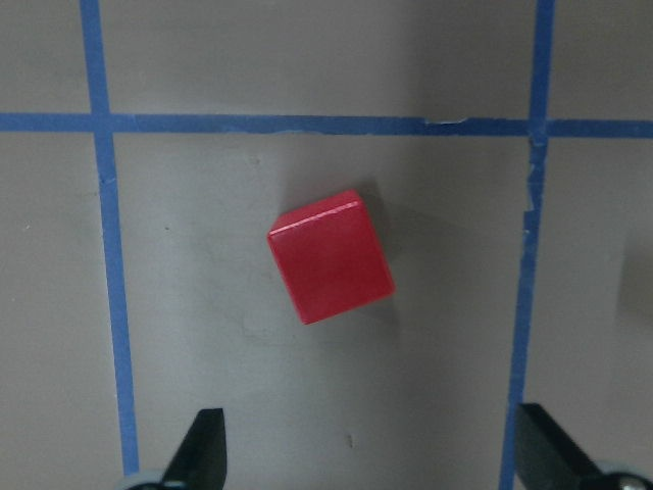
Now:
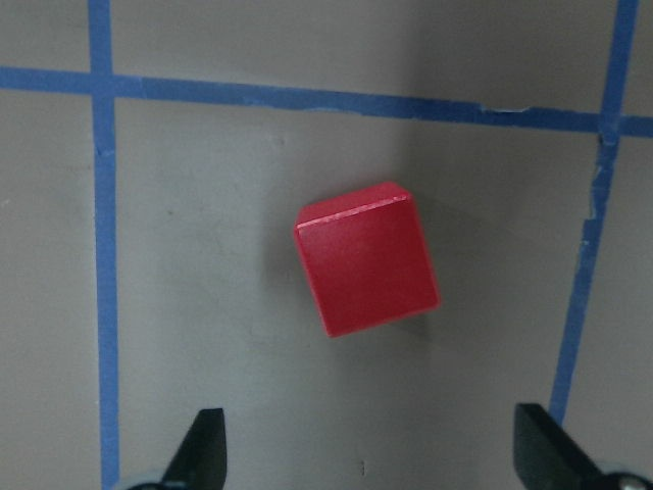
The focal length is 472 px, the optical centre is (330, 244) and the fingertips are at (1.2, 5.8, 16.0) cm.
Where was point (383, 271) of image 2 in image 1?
[343, 266]
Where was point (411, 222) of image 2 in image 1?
[364, 223]
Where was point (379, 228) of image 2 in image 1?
[337, 229]
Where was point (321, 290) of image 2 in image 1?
[293, 286]
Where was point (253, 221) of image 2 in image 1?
[237, 230]
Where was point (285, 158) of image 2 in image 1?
[260, 175]
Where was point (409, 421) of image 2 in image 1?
[387, 397]
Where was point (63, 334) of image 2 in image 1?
[82, 338]
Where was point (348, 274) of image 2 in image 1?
[315, 270]
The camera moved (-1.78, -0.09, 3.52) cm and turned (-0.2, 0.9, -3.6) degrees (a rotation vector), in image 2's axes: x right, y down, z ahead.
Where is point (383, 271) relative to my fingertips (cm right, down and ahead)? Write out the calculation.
Same point in image 1: (343, 266)
Lens distortion: small
With the camera's turn undone = (343, 266) rotated by (0.2, -0.9, 3.6) degrees = (334, 265)
Shift in x = 334 - 383 = -49 px
Pixels from centre = 334 - 330 = 4 px
Depth = (focal length * move right - pixels from centre * move ahead) / shift = (472 * (-1.78) - 4 * 3.52) / (-49) = (-840.16 - 14.08) / (-49) = -854.24 / (-49) = 17.4 cm
Right of the camera = (x - centre x) * depth / focal length = (383 - 330) * 17.4 / 472 = 2.0 cm
Down from the camera = (y - centre y) * depth / focal length = (271 - 244) * 17.4 / 472 = 1.0 cm
From the fingertips = (right, down, depth) - fingertips = (2.0, 1.0, 17.4) - (1.2, 5.8, 16.0) = (0.8, -4.8, 1.4) cm
Would the fingertips close on that exact spot? no
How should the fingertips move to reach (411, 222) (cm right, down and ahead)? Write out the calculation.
Same point in image 1: (364, 223)
Lens distortion: small
With the camera's turn undone = (364, 223) rotated by (0.2, -0.9, 3.6) degrees = (358, 223)
Shift in x = 358 - 411 = -53 px
Pixels from centre = 358 - 330 = 28 px
Depth = (focal length * move right - pixels from centre * move ahead) / shift = (472 * (-1.78) - 28 * 3.52) / (-53) = (-840.16 - 98.56) / (-53) = -938.72 / (-53) = 17.7 cm
Right of the camera = (x - centre x) * depth / focal length = (411 - 330) * 17.7 / 472 = 3.0 cm
Down from the camera = (y - centre y) * depth / focal length = (222 - 244) * 17.7 / 472 = -0.8 cm
From the fingertips = (right, down, depth) - fingertips = (3.0, -0.8, 17.7) - (1.2, 5.8, 16.0) = (1.8, -6.6, 1.7) cm
Would the fingertips close on that exact spot? no
